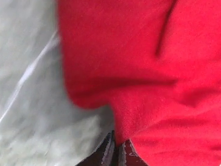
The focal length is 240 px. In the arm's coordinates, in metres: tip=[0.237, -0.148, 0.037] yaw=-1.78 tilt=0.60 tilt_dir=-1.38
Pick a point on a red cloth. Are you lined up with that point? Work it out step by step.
Red cloth: pixel (208, 54)
Going straight down, the gripper lands at: (98, 114)
Error right in the picture ~ 0.089 m
Error up in the picture ~ 0.029 m
Picture right, in the arm's axes = (cos(yaw), sin(yaw)) = (cos(-1.78), sin(-1.78)) = (-0.208, -0.978)
Picture up, in the arm's axes = (-sin(yaw), cos(yaw)) = (0.978, -0.208)
Move = error right * picture right + error up * picture up = 0.089 * (-0.208, -0.978) + 0.029 * (0.978, -0.208) = (0.010, -0.093) m
Goal = tip + move = (0.237, -0.148) + (0.010, -0.093) = (0.247, -0.241) m
Distance to move = sqrt(0.010**2 + (-0.093)**2) = 0.094 m
Lined up (within 0.02 m)? 0.094 >= 0.02, so no
